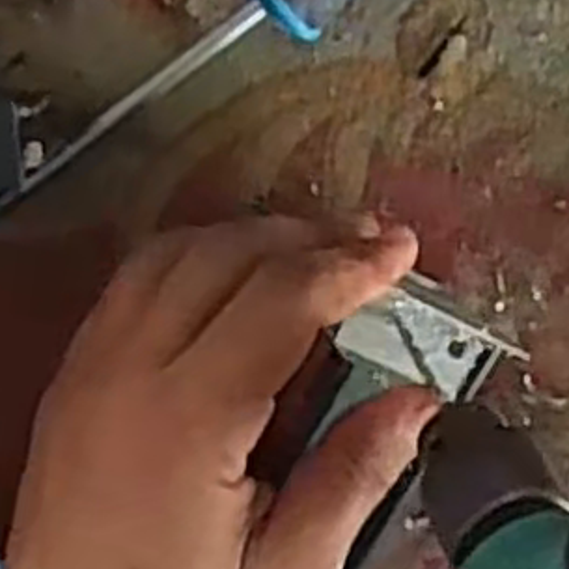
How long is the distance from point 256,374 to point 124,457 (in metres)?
0.035

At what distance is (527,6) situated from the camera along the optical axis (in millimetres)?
345

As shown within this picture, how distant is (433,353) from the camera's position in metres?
0.342

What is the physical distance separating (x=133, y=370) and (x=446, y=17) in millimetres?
131

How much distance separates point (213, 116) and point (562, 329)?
11.5cm

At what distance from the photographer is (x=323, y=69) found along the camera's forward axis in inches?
13.90

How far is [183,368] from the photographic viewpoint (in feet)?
0.966

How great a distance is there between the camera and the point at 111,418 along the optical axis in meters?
0.296

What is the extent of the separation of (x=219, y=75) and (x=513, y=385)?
4.74 inches

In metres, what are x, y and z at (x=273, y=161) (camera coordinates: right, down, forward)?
(-0.003, -0.035, 0.358)

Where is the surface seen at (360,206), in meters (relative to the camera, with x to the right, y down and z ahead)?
(0.022, -0.022, 0.359)

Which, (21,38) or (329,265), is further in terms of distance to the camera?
(21,38)

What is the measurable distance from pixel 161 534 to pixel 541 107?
0.514 ft

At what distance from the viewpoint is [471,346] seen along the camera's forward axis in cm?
34.5

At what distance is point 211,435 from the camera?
28.9 centimetres

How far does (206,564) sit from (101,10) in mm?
157

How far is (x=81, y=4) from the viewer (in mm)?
355

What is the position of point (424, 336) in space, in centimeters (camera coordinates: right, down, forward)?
(3.7, 1.4, 34.1)

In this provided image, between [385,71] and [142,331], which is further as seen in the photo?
[385,71]

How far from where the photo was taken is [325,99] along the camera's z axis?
0.354m
